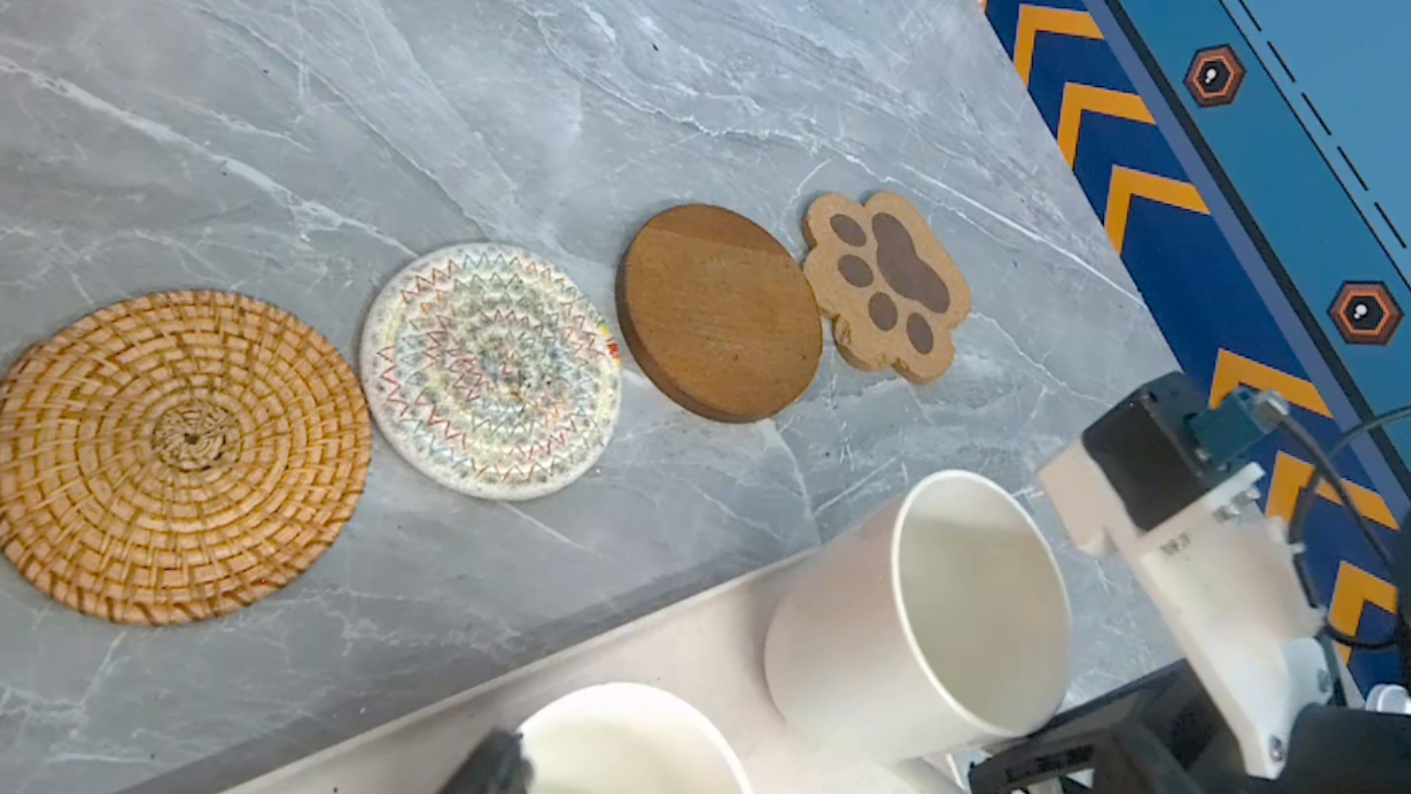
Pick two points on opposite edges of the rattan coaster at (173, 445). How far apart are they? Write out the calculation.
Physical size ≈ 10.4 cm
Opposite edges: (137, 300), (211, 615)
Size in pixels = √((211 - 137)² + (615 - 300)²) = 324 px
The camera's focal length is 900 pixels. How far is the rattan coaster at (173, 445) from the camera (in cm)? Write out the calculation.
Distance = focal length × physical size / size in pixels = 900 × 10.4 / 324 = 28.9 cm
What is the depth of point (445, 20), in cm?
44.6
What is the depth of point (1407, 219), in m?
0.619
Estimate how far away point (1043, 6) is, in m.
0.802
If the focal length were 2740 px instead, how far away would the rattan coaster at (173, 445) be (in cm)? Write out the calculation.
Distance = focal length × physical size / size in pixels = 2740 × 10.4 / 324 = 88.0 cm
